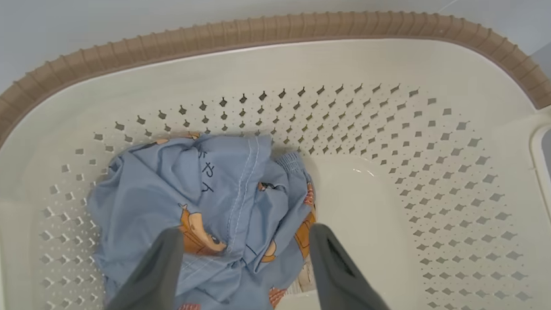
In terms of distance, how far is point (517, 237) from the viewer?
171mm

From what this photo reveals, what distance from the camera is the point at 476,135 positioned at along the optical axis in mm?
185

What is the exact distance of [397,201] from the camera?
24.8 cm

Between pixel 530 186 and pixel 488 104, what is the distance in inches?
1.83

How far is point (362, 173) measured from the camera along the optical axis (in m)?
0.265

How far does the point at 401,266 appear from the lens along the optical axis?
245 mm

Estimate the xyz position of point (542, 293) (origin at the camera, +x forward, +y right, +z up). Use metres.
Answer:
(0.159, 0.133, -0.069)

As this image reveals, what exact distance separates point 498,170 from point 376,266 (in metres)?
0.117

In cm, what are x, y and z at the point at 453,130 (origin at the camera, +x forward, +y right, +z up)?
(19.5, 10.4, 1.4)

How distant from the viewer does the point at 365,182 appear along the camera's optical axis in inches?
10.38

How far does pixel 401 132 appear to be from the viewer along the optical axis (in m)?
0.220

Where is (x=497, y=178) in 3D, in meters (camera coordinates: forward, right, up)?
(0.179, 0.120, -0.013)

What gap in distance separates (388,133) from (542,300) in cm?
12.4

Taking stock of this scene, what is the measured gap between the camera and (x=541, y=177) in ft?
0.523

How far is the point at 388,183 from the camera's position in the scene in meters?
0.250

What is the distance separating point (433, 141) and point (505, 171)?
0.143ft
